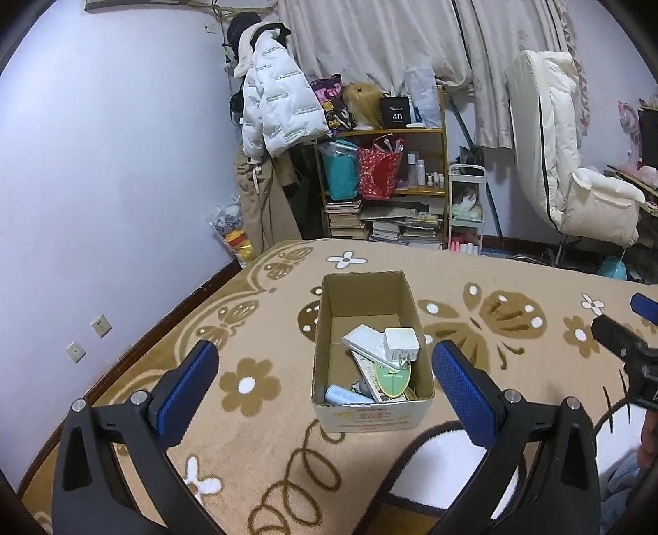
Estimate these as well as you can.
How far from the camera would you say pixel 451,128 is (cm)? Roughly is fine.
116 cm
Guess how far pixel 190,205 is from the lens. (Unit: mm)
1256 mm
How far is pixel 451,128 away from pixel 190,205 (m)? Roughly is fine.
1.55 m
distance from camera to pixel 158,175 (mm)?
1053 mm
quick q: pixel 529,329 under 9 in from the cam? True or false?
False
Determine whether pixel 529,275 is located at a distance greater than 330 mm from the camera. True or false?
True
